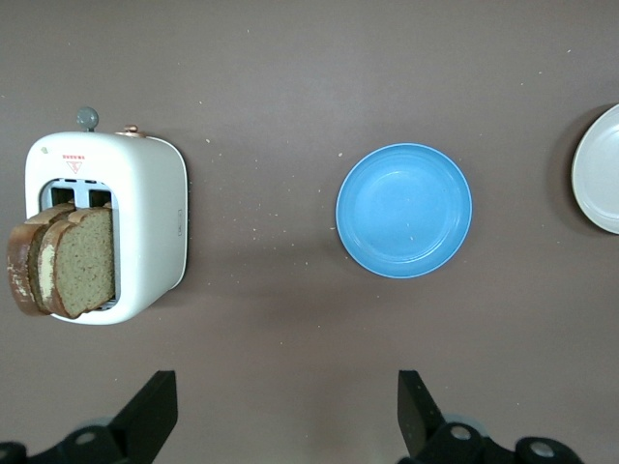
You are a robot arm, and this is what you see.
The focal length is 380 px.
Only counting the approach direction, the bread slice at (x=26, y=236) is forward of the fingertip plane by 19.4 cm.
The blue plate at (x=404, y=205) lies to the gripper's right.
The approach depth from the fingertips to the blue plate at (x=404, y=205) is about 40.5 cm.
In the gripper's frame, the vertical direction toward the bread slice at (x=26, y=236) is up.
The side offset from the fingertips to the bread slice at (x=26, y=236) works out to 26.2 cm to the left.
